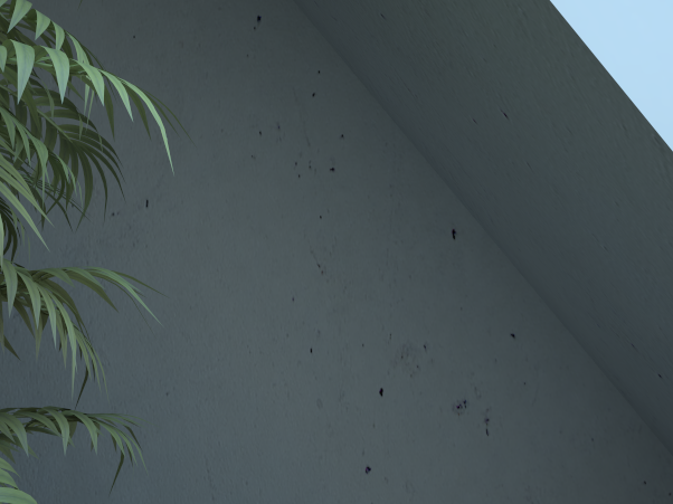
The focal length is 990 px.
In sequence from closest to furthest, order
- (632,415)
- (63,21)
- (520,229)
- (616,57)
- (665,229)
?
(616,57) < (665,229) < (520,229) < (63,21) < (632,415)

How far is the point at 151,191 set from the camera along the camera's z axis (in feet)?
6.80

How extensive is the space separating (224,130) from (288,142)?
139mm

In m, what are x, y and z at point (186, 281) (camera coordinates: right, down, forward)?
(-0.31, 0.06, 2.08)

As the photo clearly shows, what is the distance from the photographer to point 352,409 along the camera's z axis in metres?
2.13

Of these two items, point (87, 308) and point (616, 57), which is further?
point (87, 308)

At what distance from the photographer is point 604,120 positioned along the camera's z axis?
3.65 ft

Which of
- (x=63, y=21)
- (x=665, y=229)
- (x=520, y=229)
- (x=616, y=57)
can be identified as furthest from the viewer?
(x=63, y=21)

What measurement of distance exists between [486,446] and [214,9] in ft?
3.61

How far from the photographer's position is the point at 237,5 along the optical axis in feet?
6.81

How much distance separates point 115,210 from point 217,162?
0.23 metres

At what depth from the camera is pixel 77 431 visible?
6.80 ft

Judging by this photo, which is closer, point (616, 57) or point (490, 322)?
point (616, 57)

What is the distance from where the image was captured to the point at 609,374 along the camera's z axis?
83.9 inches

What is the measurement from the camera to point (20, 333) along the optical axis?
81.0 inches

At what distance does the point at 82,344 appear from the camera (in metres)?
1.07

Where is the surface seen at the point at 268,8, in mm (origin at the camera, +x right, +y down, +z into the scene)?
(-144, -517, 2082)

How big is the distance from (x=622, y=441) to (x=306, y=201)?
0.87 metres

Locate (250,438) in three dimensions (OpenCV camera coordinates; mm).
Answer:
(-179, 390, 2107)

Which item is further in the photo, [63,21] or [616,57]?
[63,21]

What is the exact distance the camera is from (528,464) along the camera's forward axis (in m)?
2.17

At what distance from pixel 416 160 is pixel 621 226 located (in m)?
0.83

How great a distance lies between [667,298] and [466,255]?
768 mm
